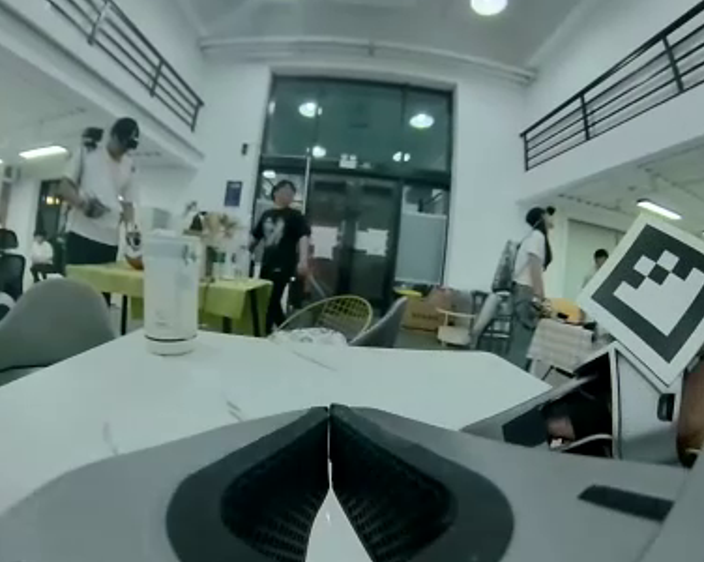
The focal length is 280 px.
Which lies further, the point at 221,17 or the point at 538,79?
the point at 538,79

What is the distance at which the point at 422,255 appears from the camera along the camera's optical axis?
5160mm

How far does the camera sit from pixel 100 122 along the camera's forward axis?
2555 mm

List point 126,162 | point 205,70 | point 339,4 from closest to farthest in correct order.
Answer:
point 126,162 < point 339,4 < point 205,70

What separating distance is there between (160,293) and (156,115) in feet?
13.94

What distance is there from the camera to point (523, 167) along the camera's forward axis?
487.6cm

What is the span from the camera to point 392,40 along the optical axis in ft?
13.94

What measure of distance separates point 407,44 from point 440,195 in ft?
9.54

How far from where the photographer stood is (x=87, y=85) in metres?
1.81

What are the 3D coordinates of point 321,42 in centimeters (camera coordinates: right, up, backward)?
(-45.4, 425.4, -408.8)

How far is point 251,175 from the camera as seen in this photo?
14.854 ft

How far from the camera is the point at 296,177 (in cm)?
490.1

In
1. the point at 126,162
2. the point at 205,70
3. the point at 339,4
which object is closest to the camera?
the point at 126,162

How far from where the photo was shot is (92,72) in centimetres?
179.2

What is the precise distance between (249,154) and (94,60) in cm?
288.9

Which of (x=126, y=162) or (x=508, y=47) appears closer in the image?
(x=126, y=162)

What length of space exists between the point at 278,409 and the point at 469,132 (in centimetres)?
581.2

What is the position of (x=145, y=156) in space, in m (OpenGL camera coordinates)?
(-3.506, 2.136, -3.842)

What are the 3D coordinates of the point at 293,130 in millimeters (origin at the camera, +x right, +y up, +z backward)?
(-1068, 2846, -4838)

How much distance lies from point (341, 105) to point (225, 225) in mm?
3177

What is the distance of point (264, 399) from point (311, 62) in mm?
5958

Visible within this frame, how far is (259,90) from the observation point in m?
4.46
